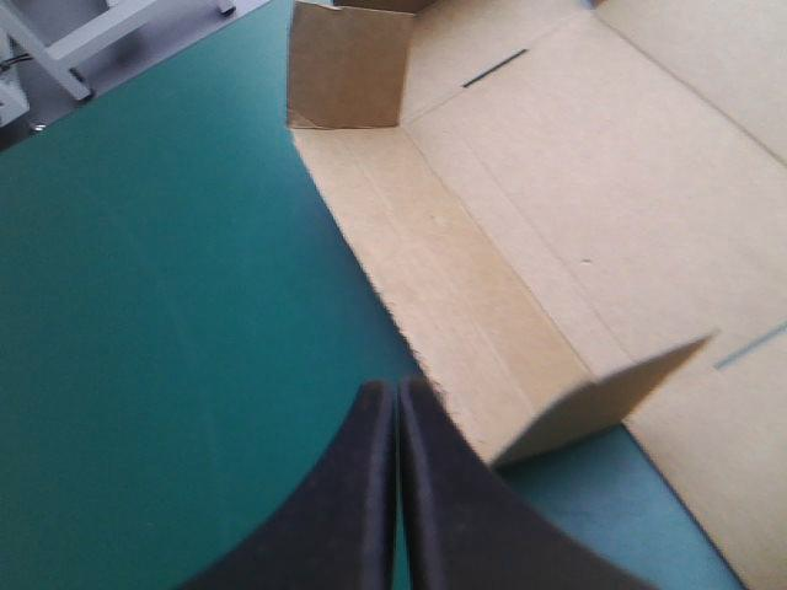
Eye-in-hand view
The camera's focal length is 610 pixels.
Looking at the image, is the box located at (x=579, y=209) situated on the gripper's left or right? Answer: right
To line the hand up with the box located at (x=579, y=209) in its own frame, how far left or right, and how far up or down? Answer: right 13.1 cm, down 4.0 cm
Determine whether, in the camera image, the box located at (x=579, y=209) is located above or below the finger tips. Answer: above
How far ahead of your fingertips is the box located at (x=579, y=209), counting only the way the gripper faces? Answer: about 29.9 cm
